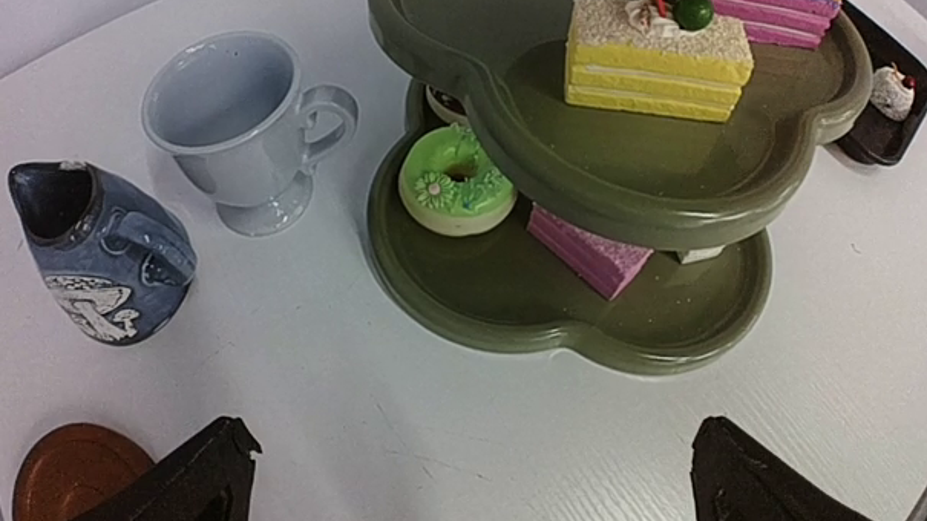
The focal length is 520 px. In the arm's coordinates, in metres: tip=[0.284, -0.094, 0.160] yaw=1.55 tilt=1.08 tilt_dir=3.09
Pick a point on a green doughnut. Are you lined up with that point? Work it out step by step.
Green doughnut: at (454, 190)
Spot straight below the gripper: (455, 493)
Offset right in the picture: about -0.004 m
Offset up in the picture: about 0.152 m
Picture right, in the arm's axes = (cos(yaw), sin(yaw)) = (cos(1.55), sin(1.55)) = (0.021, 1.000)
Picture up, in the arm's axes = (-sin(yaw), cos(yaw)) = (-1.000, 0.021)
Move = offset right * picture right + offset up * picture up = -0.004 * (0.021, 1.000) + 0.152 * (-1.000, 0.021) = (-0.152, -0.001) m
Target = tip + move = (0.284, -0.094) + (-0.152, -0.001) = (0.132, -0.095) m
Length of the move = sqrt((-0.152)^2 + (-0.001)^2) = 0.152 m
Lined up (within 0.02 m)? 0.152 >= 0.02, so no
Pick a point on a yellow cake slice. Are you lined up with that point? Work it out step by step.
Yellow cake slice: at (624, 65)
Spot straight below the gripper: (455, 493)
Offset right in the picture: about 0.051 m
Offset up in the picture: about 0.121 m
Picture right, in the arm's axes = (cos(yaw), sin(yaw)) = (cos(1.55), sin(1.55)) = (0.021, 1.000)
Picture up, in the arm's axes = (-sin(yaw), cos(yaw)) = (-1.000, 0.021)
Move = offset right * picture right + offset up * picture up = 0.051 * (0.021, 1.000) + 0.121 * (-1.000, 0.021) = (-0.120, 0.054) m
Target = tip + move = (0.284, -0.094) + (-0.120, 0.054) = (0.164, -0.040) m
Length of the move = sqrt((-0.120)^2 + 0.054^2) = 0.132 m
Lined up (within 0.02 m)? 0.132 >= 0.02, so no
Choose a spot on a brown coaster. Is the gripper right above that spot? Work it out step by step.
Brown coaster: at (80, 463)
Spot straight below the gripper: (455, 493)
Offset right in the picture: about -0.204 m
Offset up in the picture: about -0.016 m (measured parallel to the ground, though from here the point appears above the landing spot)
Picture right, in the arm's axes = (cos(yaw), sin(yaw)) = (cos(1.55), sin(1.55)) = (0.021, 1.000)
Picture up, in the arm's axes = (-sin(yaw), cos(yaw)) = (-1.000, 0.021)
Move = offset right * picture right + offset up * picture up = -0.204 * (0.021, 1.000) + (-0.016) * (-1.000, 0.021) = (0.012, -0.204) m
Target = tip + move = (0.284, -0.094) + (0.012, -0.204) = (0.296, -0.298) m
Length of the move = sqrt(0.012^2 + (-0.204)^2) = 0.204 m
Lined up (within 0.02 m)? 0.204 >= 0.02, so no
